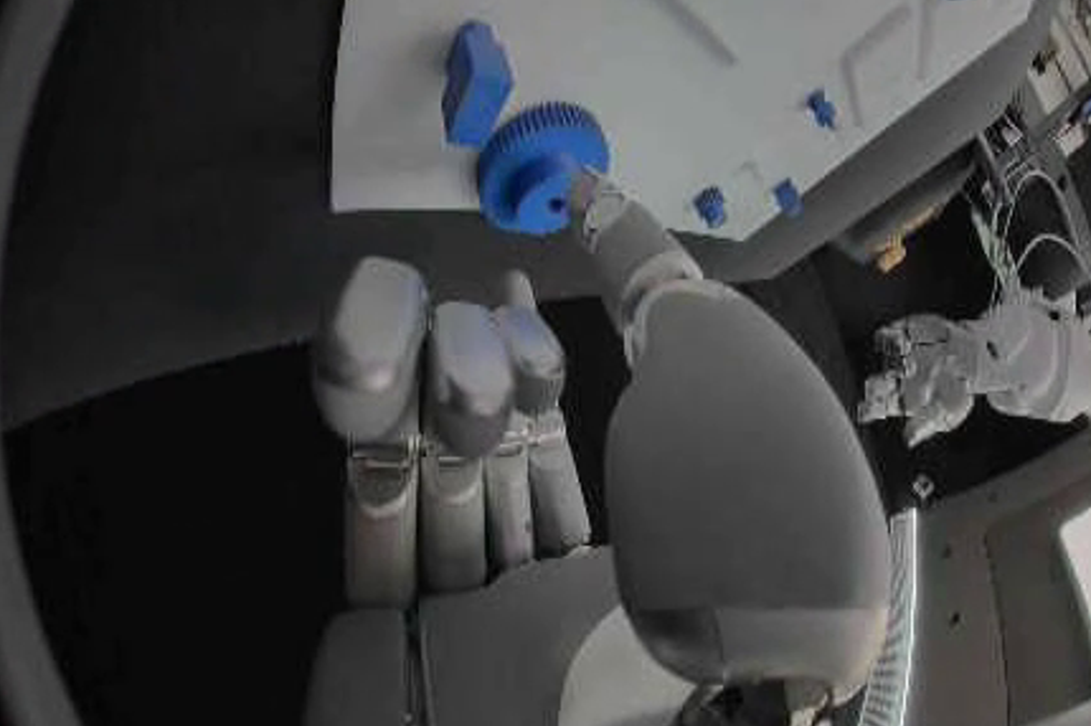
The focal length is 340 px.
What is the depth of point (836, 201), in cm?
40.1
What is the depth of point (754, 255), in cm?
47.8
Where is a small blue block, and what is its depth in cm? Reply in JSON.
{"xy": [478, 79], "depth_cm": 7.3}
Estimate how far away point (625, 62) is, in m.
0.12
